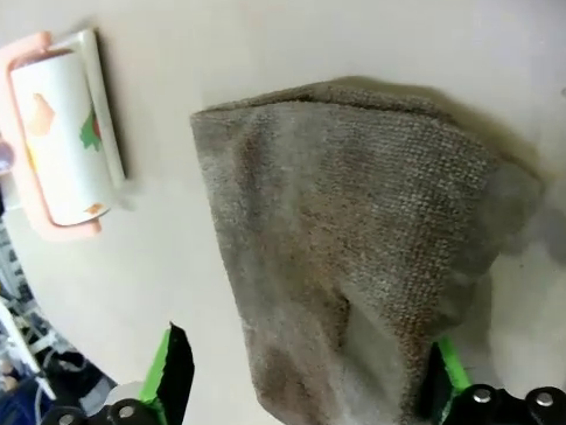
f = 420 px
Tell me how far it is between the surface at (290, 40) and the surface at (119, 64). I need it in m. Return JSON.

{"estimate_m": 0.130}

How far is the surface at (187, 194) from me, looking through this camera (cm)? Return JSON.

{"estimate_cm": 24.6}

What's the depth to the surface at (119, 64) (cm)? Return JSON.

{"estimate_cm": 23.8}

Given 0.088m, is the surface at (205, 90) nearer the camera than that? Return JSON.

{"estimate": false}

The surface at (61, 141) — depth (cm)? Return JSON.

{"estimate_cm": 23.1}

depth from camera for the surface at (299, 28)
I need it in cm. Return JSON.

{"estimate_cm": 15.7}

